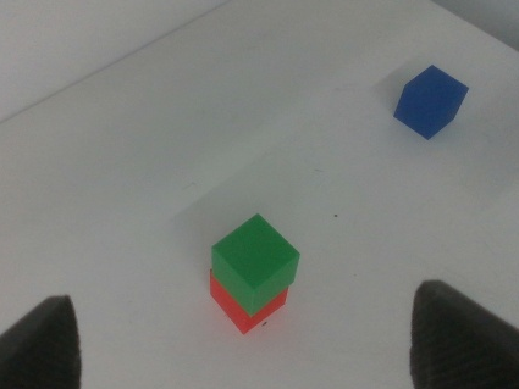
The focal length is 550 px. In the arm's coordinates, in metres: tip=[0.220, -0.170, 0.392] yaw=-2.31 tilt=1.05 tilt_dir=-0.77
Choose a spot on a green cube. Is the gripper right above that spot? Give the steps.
Green cube: pixel (254, 256)
Spot straight below the gripper: below the image
Offset right in the image ≈ 0.022 m
Offset up in the image ≈ 0.178 m
Image right, in the arm's axes = (cos(yaw), sin(yaw)) = (cos(-2.31), sin(-2.31)) = (-0.674, -0.739)
Image up, in the arm's axes = (-sin(yaw), cos(yaw)) = (0.739, -0.674)
Move = offset right * image right + offset up * image up = 0.022 * (-0.674, -0.739) + 0.178 * (0.739, -0.674) = (0.117, -0.136) m
New position = tip + move = (0.220, -0.170) + (0.117, -0.136) = (0.337, -0.306) m
Length of the move = sqrt(0.117^2 + (-0.136)^2) = 0.179 m
Lined up (within 0.02 m)? 0.179 >= 0.02, so no
